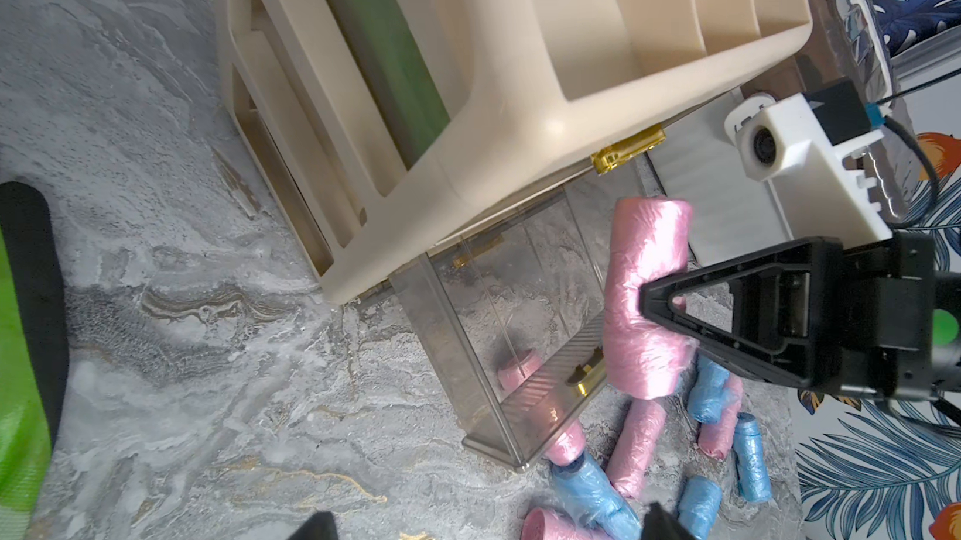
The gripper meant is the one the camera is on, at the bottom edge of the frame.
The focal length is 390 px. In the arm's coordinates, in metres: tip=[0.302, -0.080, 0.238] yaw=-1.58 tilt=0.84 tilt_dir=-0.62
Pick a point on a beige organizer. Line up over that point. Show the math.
Beige organizer: pixel (523, 59)
Where the gripper would land: (321, 440)
Gap right in the picture ≈ -0.009 m (measured parallel to the ground, though from here the point appears right of the landing spot)
Gap up in the picture ≈ 0.100 m
Picture right, in the arm's axes = (cos(yaw), sin(yaw)) = (cos(-1.58), sin(-1.58)) = (-0.009, -1.000)
Picture up, in the arm's axes = (-sin(yaw), cos(yaw)) = (1.000, -0.009)
Move = gap right * picture right + gap up * picture up = -0.009 * (-0.009, -1.000) + 0.100 * (1.000, -0.009) = (0.100, 0.008) m
New position = tip + move = (0.302, -0.080) + (0.100, 0.008) = (0.402, -0.072) m
Distance to move = sqrt(0.100^2 + 0.008^2) = 0.100 m
Already lined up (within 0.02 m)? 0.100 >= 0.02, so no
